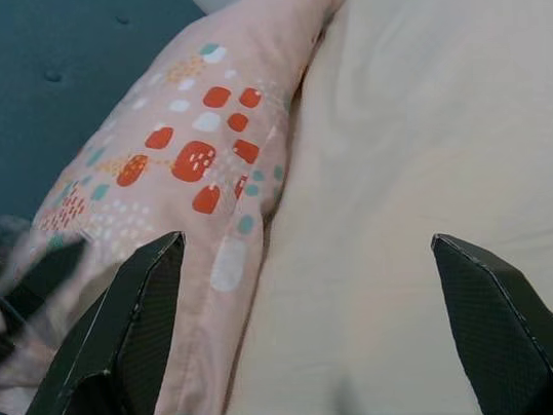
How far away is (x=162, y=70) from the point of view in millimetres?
490

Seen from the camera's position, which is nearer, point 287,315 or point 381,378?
point 381,378

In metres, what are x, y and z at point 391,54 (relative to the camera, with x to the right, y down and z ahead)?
(0.114, -0.150, 0.399)

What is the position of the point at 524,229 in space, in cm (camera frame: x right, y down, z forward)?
(11.1, 1.0, 18.4)

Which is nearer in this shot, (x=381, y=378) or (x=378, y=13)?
(x=381, y=378)

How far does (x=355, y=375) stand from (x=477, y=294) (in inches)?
5.52

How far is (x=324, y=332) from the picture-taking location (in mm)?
249

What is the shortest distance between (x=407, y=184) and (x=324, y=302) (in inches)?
3.64

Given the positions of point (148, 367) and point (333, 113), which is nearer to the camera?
point (148, 367)

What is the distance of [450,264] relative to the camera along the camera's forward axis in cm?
10.7

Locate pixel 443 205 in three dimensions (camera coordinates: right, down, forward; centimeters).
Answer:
(9.4, -0.1, 23.0)

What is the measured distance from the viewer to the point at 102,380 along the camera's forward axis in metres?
0.067

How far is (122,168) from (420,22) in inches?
12.37

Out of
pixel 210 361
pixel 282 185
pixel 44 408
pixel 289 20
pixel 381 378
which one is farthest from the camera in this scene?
pixel 289 20

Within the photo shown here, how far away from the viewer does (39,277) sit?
264 millimetres

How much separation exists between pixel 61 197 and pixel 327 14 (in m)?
0.454

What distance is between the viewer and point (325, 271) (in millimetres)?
281

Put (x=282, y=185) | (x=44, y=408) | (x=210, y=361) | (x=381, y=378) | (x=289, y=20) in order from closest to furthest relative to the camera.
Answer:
(x=44, y=408), (x=381, y=378), (x=210, y=361), (x=282, y=185), (x=289, y=20)

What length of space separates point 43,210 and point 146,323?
40.9 centimetres

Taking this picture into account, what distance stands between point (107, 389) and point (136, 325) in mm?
12

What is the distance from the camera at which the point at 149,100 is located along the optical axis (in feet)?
1.451

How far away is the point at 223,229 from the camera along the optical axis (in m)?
0.337

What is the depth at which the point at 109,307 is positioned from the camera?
0.259 feet
